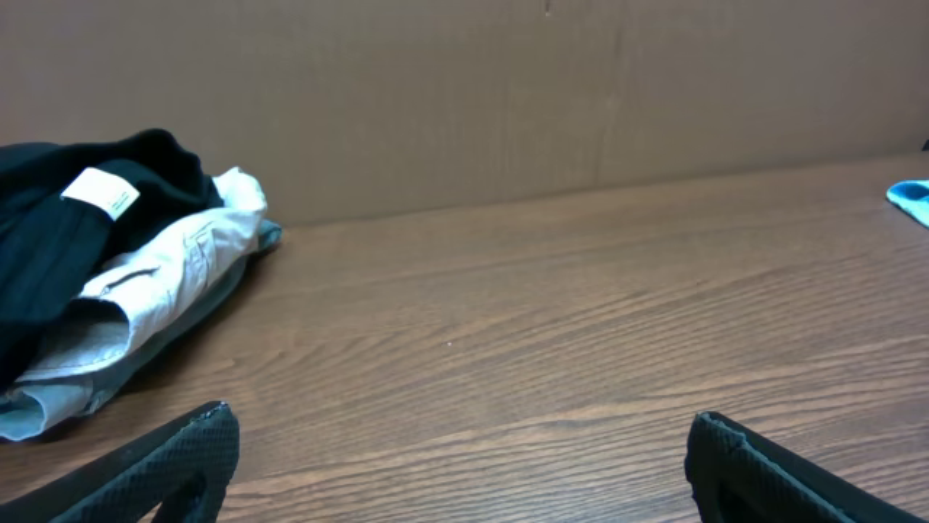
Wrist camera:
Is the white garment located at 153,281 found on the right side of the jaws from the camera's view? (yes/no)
No.
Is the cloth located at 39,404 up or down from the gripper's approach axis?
In gripper coordinates, pointing straight at the cloth located at 39,404 requires the gripper to move down.
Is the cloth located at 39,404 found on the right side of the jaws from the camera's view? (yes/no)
No.
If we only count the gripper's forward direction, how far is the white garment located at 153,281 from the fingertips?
The approach depth from the fingertips to the white garment located at 153,281 is about 200 millimeters.
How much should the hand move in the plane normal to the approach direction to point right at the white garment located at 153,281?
Aligning the claw with the white garment located at 153,281 in the gripper's own frame takes 206 millimeters left and 74 millimeters down.
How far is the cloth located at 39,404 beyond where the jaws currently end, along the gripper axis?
The approach-axis offset between the TCP and the cloth located at 39,404 is 149 millimeters.
